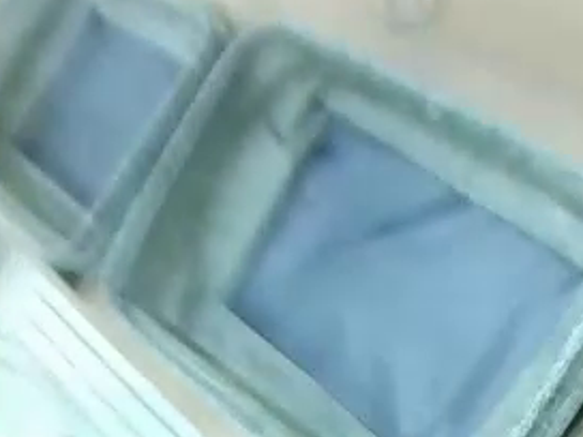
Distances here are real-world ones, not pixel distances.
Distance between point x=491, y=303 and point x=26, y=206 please 456mm.
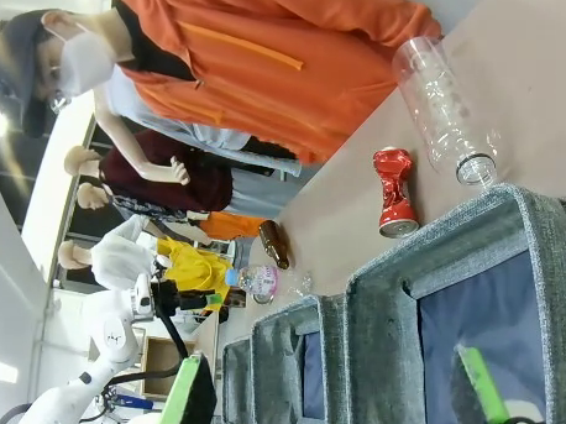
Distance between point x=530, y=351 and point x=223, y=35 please 653mm.
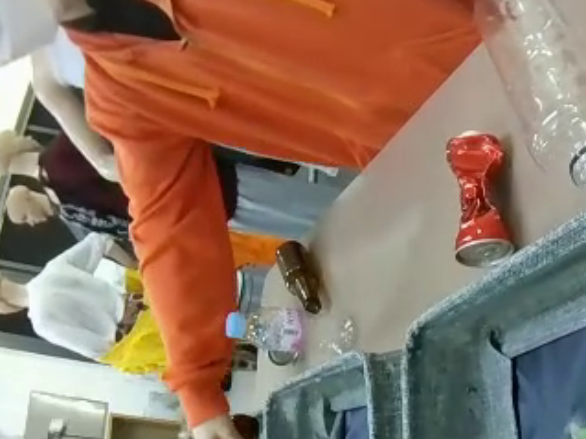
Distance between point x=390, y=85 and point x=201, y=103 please 246mm.
